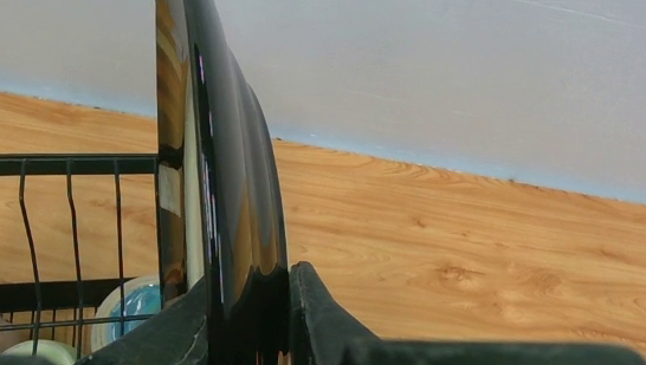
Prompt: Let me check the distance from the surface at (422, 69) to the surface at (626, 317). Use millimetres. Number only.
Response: 374

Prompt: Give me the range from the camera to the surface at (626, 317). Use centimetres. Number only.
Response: 60.6

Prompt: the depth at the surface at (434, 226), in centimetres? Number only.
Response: 61.6

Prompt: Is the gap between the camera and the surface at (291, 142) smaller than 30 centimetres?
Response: no

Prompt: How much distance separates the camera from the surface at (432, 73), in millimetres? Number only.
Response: 562

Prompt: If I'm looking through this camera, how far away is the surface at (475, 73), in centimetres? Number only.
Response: 56.1

